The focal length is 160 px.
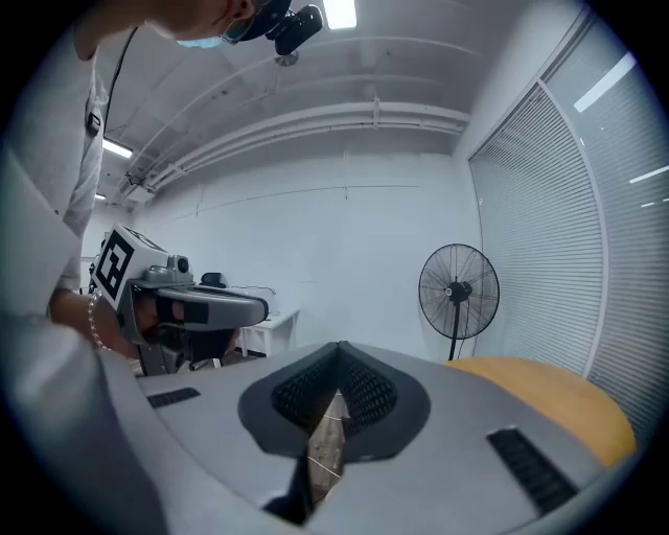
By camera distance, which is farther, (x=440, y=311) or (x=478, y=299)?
(x=440, y=311)

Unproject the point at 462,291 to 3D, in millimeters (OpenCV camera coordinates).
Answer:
(1083, 210, 1135)

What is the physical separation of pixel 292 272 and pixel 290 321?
0.611 metres

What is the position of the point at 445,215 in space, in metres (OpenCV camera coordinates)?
(1.272, -0.588, 1.571)

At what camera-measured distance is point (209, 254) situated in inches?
84.61

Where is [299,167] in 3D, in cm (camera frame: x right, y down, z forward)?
(-48.5, -132.1, 188.4)

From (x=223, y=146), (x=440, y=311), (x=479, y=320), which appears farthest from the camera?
(x=223, y=146)

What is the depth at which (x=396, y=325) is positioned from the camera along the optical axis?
169.4 centimetres

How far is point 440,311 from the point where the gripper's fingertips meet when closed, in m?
1.642

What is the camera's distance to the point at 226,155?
1.690 metres

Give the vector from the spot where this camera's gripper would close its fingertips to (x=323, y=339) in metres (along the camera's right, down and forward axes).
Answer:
(-0.144, 0.840, 1.733)

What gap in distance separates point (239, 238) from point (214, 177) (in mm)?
1418

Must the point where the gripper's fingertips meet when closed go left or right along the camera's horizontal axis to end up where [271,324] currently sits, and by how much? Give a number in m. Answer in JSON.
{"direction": "left", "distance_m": 0.580}

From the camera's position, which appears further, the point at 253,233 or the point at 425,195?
the point at 253,233

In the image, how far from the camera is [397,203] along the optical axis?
167.8cm

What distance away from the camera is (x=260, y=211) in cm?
197.6

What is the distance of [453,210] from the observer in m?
1.550

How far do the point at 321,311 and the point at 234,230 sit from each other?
170.2 centimetres

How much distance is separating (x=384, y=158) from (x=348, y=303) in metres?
1.835

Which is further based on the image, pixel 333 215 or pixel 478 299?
pixel 333 215

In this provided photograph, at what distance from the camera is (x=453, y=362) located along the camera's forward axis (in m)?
0.713

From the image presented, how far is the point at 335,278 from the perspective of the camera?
1813 mm

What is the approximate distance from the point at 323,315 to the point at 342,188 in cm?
153.6

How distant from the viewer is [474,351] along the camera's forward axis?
1.224 m

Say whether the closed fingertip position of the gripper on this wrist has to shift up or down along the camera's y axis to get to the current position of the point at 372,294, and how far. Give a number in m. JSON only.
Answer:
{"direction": "down", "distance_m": 0.259}

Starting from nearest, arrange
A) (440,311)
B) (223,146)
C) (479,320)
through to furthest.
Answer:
1. (479,320)
2. (440,311)
3. (223,146)

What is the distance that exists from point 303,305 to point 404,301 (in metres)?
1.180
